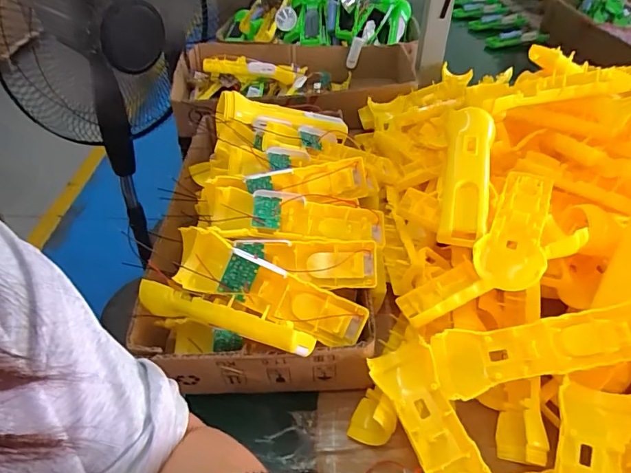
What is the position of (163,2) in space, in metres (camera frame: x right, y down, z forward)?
(-0.312, -0.482, 0.934)

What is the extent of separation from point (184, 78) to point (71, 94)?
0.740ft

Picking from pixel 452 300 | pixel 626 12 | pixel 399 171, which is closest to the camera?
pixel 452 300

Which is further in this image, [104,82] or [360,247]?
[104,82]

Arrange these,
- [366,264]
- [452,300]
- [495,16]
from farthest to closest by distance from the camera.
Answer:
[495,16], [366,264], [452,300]

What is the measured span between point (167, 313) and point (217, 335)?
0.160 ft

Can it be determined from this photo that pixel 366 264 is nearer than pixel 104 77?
Yes

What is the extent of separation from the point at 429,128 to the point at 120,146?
2.283ft

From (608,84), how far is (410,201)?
23.5 cm

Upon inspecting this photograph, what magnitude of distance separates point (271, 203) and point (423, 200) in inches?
6.88

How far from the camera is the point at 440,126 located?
596mm

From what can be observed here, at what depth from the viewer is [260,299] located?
38.1 centimetres

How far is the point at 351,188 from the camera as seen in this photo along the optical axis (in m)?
0.475

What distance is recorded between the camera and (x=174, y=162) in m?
1.007

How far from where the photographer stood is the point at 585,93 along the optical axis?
481 mm

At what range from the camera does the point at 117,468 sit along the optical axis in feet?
0.831

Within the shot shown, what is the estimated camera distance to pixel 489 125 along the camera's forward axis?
45.4cm

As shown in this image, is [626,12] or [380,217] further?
[626,12]

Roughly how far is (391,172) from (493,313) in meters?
0.228

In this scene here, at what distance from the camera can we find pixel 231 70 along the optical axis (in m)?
0.793

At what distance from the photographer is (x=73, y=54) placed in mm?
851

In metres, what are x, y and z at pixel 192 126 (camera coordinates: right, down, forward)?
(-0.210, -0.188, 0.772)

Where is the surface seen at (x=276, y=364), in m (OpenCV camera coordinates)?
(-0.032, 0.106, 0.374)
